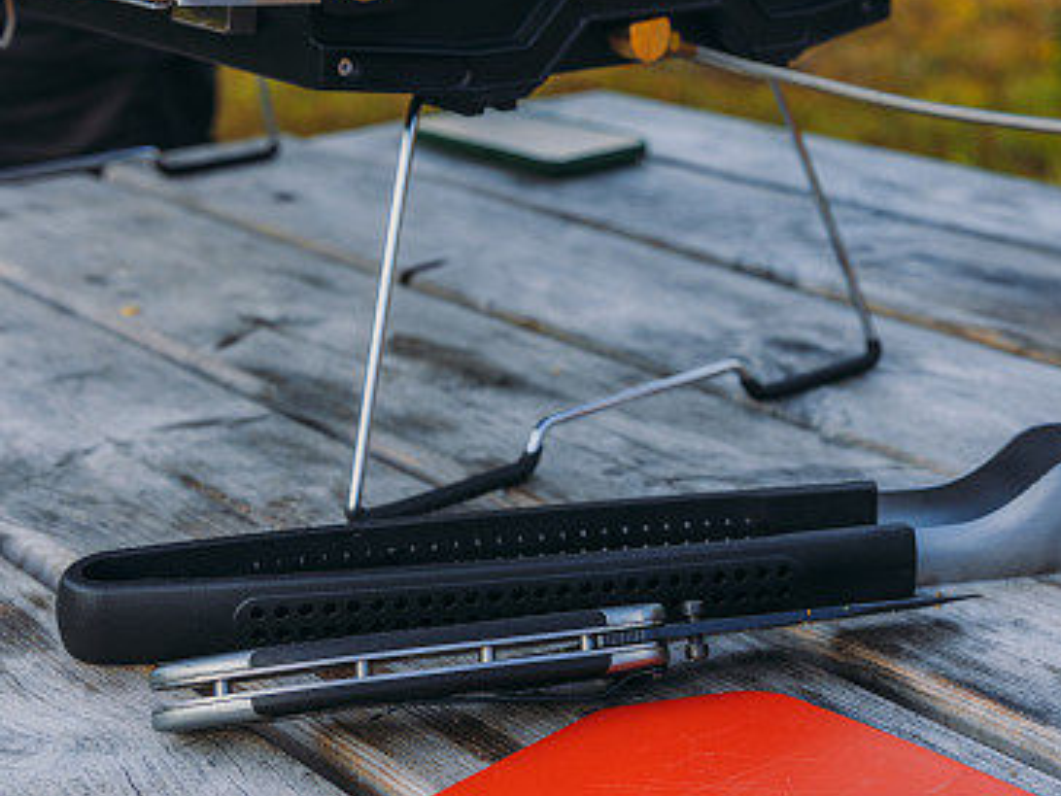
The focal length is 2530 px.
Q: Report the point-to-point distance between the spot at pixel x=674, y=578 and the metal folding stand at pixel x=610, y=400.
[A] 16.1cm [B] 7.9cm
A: A
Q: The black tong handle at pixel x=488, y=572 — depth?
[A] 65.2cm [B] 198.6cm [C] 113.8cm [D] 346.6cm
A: A
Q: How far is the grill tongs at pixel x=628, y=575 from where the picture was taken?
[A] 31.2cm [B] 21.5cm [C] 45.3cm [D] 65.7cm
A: D
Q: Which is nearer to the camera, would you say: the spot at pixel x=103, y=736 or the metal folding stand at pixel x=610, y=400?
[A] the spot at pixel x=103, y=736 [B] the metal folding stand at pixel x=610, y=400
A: A
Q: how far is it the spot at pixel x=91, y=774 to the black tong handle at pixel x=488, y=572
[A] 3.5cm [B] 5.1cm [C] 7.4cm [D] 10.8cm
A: D
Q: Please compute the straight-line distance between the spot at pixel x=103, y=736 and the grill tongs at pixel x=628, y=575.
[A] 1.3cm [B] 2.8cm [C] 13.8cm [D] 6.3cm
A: C
